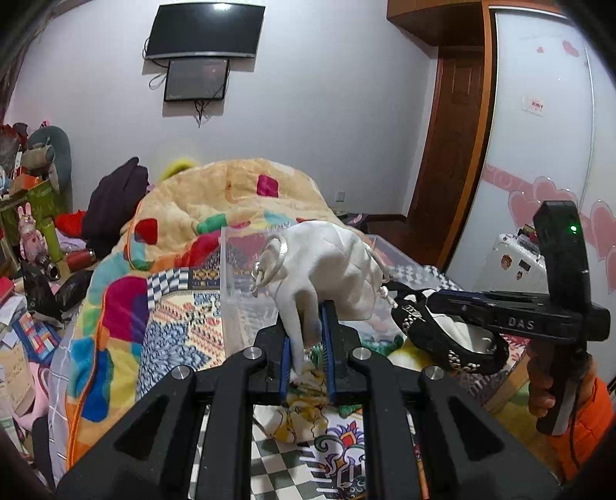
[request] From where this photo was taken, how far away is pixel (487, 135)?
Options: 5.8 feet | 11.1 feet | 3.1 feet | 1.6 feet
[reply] 3.1 feet
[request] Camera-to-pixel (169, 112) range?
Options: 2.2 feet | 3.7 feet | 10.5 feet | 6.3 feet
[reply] 3.7 feet
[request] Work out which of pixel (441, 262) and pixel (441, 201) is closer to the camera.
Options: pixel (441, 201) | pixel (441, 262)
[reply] pixel (441, 262)
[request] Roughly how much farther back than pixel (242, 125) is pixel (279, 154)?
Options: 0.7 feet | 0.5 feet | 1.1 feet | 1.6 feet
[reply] 0.7 feet
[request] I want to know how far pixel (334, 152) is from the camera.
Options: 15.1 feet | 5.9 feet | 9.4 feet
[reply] 5.9 feet
